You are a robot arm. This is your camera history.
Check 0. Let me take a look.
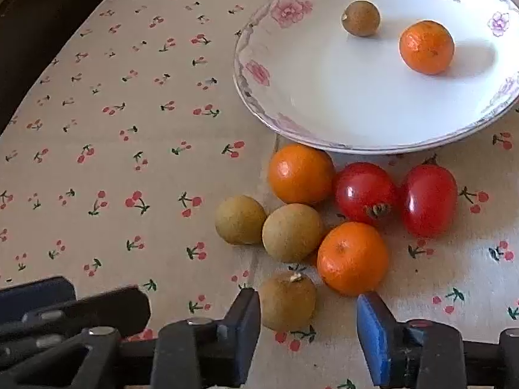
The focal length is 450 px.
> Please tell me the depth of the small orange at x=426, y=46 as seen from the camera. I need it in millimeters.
249
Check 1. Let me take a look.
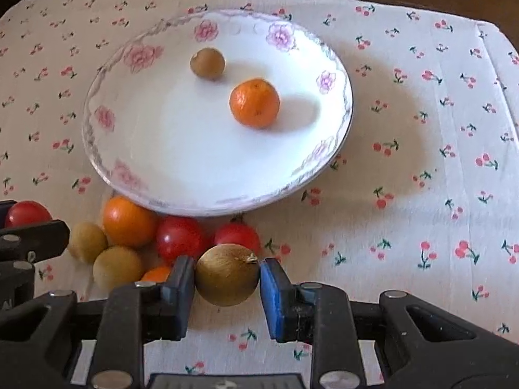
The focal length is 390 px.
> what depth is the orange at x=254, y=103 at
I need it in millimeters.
250
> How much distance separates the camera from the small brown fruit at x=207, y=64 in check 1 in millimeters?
279
